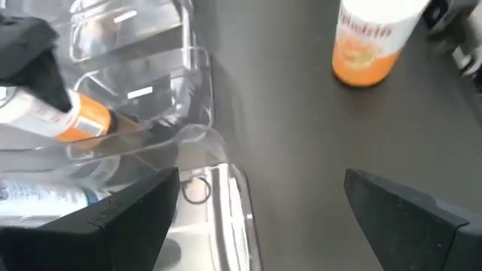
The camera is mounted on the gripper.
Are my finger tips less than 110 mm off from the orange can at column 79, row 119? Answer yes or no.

no

